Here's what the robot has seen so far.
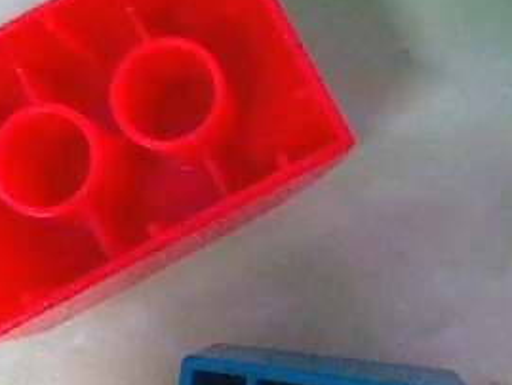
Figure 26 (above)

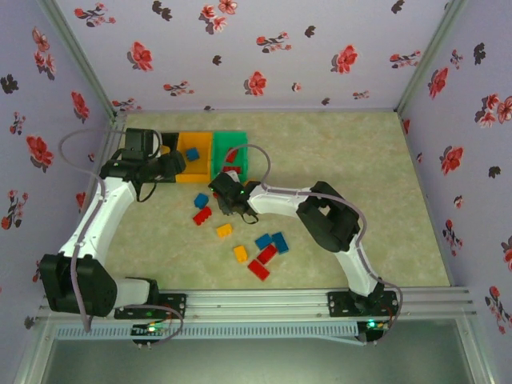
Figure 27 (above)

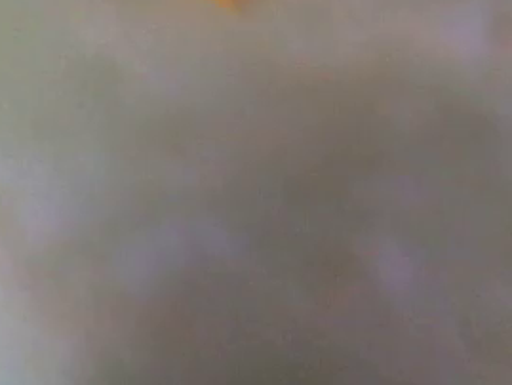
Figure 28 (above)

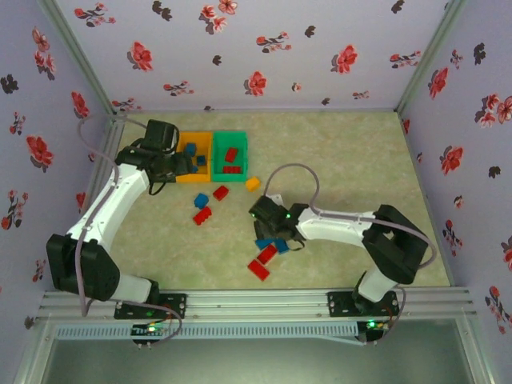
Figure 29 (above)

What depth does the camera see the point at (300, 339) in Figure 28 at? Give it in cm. Along the camera's viewing axis, the point at (300, 339) in Figure 28 is 12.2 cm out.
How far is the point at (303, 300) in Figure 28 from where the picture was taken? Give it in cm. The point at (303, 300) in Figure 28 has a depth from the camera of 12.2 cm.
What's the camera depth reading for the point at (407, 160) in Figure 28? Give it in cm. The camera sees the point at (407, 160) in Figure 28 at a depth of 12.0 cm.
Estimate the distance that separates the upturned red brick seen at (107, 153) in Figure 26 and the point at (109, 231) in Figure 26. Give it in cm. As the crow flies, the upturned red brick seen at (107, 153) in Figure 26 to the point at (109, 231) in Figure 26 is 1.0 cm.
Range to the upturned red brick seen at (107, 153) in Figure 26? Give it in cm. The distance from the camera to the upturned red brick seen at (107, 153) in Figure 26 is 8.6 cm.
